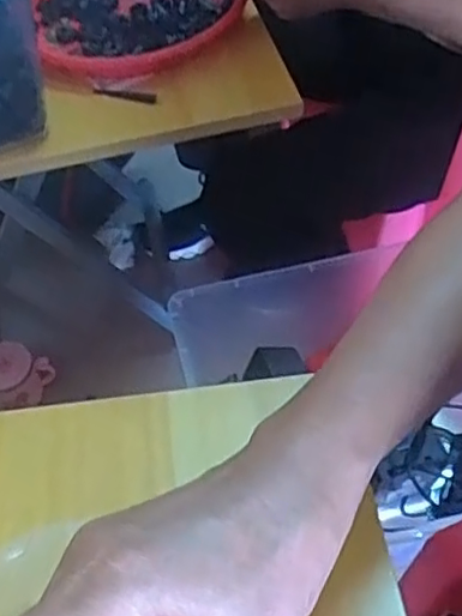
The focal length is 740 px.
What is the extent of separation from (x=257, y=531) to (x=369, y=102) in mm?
653

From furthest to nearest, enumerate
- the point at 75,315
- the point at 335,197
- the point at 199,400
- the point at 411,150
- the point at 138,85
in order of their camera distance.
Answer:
the point at 75,315, the point at 335,197, the point at 411,150, the point at 138,85, the point at 199,400

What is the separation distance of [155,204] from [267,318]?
1.659ft

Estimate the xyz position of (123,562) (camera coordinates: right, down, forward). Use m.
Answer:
(-0.032, 0.075, 0.211)

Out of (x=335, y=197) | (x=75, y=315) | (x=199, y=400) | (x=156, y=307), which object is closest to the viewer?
(x=199, y=400)

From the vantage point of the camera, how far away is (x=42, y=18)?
0.801 metres

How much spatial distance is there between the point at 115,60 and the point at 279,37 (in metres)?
0.159

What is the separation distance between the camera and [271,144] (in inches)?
34.85

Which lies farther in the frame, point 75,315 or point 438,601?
point 75,315

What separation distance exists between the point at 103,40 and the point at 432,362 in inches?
22.64

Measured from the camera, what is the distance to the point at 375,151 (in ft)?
2.805

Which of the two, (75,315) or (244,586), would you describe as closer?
(244,586)

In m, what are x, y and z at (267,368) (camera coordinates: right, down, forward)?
(0.038, 0.066, 0.785)

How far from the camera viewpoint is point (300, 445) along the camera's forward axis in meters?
0.251

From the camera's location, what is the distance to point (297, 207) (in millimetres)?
952

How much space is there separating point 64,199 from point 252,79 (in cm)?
59.0

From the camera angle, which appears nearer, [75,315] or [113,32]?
[113,32]

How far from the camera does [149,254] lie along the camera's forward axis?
1.218 meters

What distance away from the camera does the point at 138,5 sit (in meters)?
0.782

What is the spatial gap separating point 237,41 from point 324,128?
0.165m

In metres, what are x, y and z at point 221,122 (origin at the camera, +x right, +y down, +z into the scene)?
(-0.009, -0.166, 0.680)

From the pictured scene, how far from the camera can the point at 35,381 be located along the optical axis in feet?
3.357

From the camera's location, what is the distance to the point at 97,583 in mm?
208
